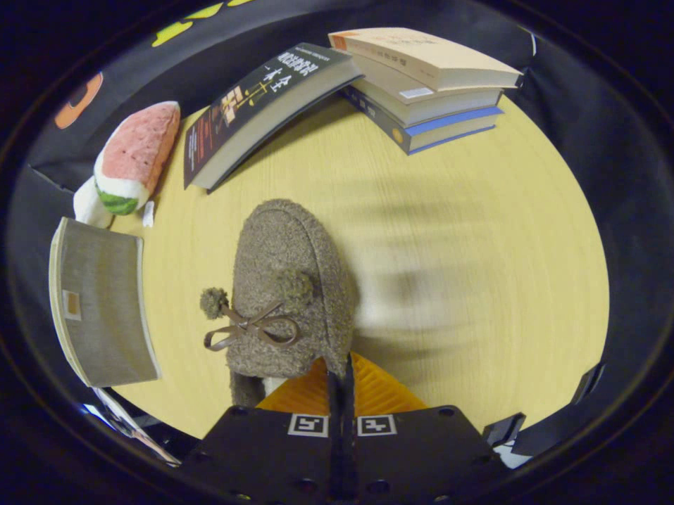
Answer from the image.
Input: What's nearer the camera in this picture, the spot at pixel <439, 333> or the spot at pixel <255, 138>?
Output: The spot at pixel <439, 333>.
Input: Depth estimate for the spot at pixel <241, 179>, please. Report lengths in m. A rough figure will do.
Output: 0.27 m.
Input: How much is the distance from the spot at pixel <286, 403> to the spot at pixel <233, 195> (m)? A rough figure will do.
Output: 0.27 m.
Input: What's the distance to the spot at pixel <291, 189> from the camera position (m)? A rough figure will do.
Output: 0.25 m.
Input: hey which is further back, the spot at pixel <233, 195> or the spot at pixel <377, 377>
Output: The spot at pixel <233, 195>.
